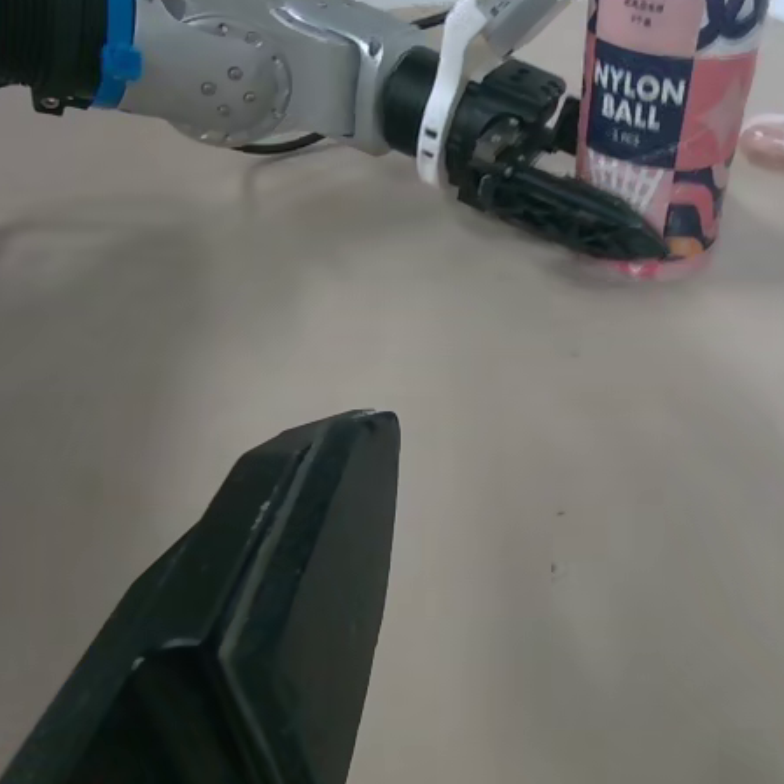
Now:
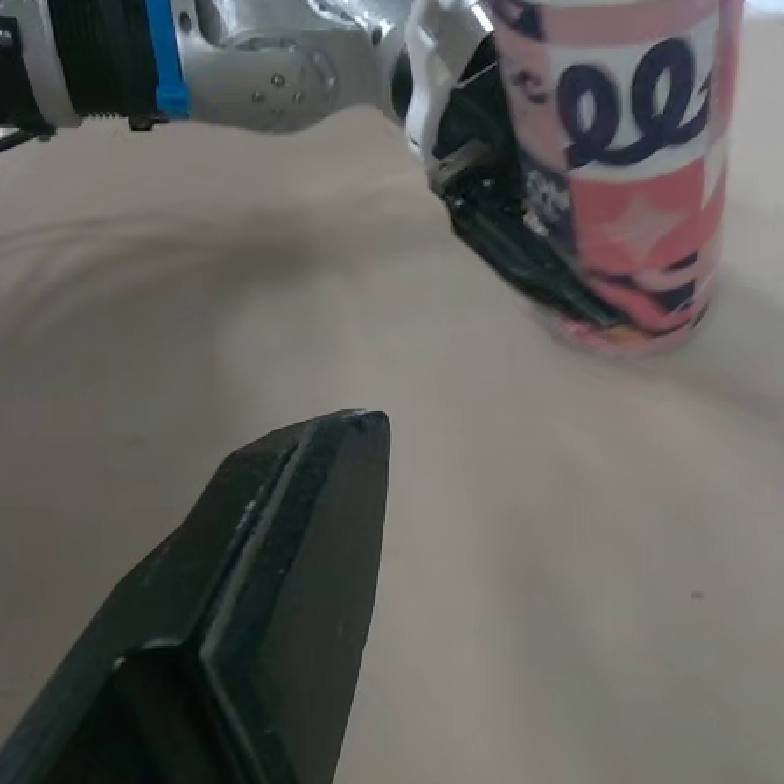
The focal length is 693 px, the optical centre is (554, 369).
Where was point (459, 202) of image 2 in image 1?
moved
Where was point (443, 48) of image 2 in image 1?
moved
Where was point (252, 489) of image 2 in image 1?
on the gripper
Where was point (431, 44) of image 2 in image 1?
moved
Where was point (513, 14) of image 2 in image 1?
moved
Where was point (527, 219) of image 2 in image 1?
moved
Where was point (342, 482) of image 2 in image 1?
on the gripper
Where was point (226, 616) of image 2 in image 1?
on the gripper
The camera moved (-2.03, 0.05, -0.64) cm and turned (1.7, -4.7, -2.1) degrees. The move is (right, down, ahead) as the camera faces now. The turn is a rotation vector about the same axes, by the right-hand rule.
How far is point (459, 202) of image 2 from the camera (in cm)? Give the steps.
In image 1: it moved, so can't triangulate
Depth by eye ≈ 24.5 cm
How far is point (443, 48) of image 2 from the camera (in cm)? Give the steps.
In image 1: it moved, so can't triangulate
Depth by eye ≈ 22.9 cm
